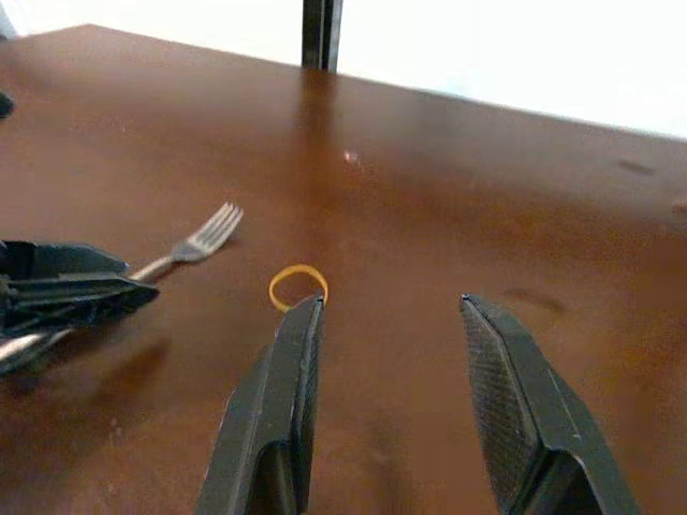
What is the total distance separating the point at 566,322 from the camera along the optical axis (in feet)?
0.855

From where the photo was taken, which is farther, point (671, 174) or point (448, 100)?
point (448, 100)

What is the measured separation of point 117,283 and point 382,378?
0.139 meters

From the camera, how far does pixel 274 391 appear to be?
0.074 meters

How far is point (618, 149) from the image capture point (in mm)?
491

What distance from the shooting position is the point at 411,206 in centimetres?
35.1

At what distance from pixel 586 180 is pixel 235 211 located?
0.337m

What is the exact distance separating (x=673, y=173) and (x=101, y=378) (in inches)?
21.33

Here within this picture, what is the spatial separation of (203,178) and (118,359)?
17.9 cm

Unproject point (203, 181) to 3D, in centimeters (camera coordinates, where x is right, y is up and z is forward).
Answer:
(-11.4, 5.6, 34.9)

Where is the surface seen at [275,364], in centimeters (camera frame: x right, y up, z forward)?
(-1.3, -2.0, 7.8)

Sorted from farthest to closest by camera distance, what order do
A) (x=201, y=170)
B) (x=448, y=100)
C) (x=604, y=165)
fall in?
(x=448, y=100) > (x=604, y=165) > (x=201, y=170)

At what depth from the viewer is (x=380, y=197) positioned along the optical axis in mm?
357

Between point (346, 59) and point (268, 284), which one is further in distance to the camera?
point (346, 59)

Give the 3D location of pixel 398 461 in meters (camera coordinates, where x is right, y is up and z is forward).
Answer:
(0.022, -0.088, 0.180)

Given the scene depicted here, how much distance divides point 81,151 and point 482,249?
345 mm

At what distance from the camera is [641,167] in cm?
45.6

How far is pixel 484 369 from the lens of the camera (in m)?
0.090

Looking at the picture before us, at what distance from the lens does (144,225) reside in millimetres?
295

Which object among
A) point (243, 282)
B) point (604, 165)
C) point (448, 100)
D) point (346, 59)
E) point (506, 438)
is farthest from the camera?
point (346, 59)

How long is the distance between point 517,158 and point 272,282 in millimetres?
314

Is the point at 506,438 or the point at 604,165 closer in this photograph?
the point at 506,438

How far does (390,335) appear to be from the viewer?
0.238 metres
